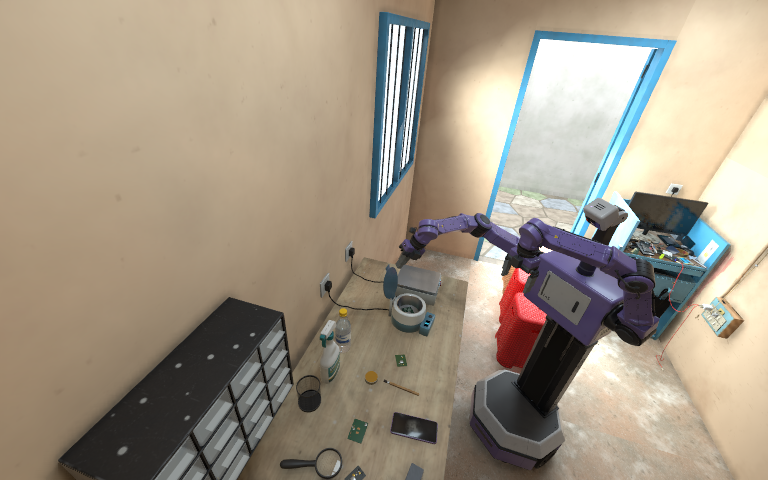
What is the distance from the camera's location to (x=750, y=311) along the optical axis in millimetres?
1981

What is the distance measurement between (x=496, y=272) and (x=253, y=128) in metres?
3.027

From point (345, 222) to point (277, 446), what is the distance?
93.6cm

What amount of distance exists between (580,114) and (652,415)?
3.869 meters

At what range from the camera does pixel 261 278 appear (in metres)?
0.965

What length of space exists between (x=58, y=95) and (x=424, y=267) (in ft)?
10.110

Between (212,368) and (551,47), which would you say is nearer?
(212,368)

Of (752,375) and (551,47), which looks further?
(551,47)

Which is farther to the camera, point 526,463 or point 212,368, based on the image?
point 526,463

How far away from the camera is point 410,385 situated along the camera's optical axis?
125.0cm

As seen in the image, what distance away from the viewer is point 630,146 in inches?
101.55

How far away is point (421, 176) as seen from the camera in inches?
126.48

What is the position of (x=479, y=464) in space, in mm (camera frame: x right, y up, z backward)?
(541, -1271, -1832)

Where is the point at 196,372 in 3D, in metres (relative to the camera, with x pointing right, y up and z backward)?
(-0.377, -0.266, -0.650)

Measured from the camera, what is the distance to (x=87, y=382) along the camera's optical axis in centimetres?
53.0

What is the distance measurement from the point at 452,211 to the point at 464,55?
1386 mm

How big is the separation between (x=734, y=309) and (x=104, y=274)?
315.1 centimetres

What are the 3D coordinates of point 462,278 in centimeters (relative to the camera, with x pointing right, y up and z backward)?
(78.4, -38.5, -323.4)

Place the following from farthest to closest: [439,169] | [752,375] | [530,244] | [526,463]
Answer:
[439,169] > [752,375] > [526,463] > [530,244]

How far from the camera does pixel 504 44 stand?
8.141 ft

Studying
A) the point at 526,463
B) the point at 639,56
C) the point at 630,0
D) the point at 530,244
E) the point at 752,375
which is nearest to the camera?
the point at 530,244

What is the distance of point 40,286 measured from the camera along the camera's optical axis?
441 mm

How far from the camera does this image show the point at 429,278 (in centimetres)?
167.0
